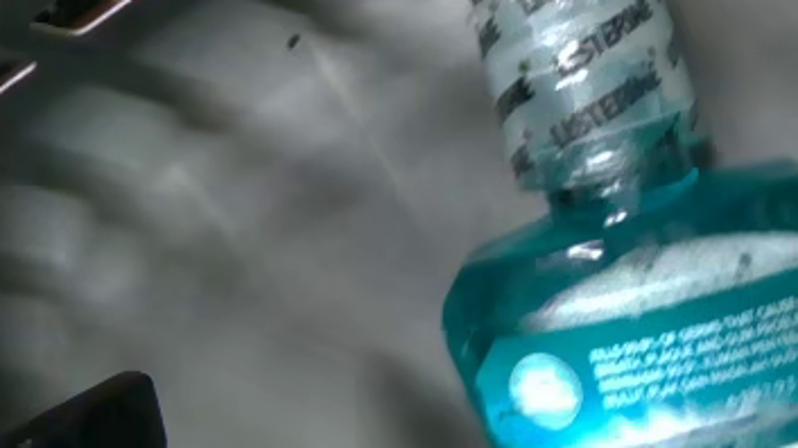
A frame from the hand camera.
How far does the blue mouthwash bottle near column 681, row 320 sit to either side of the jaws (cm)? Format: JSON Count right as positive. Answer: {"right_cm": 2.6}
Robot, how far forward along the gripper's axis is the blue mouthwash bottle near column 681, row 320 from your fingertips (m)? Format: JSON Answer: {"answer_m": 0.014}
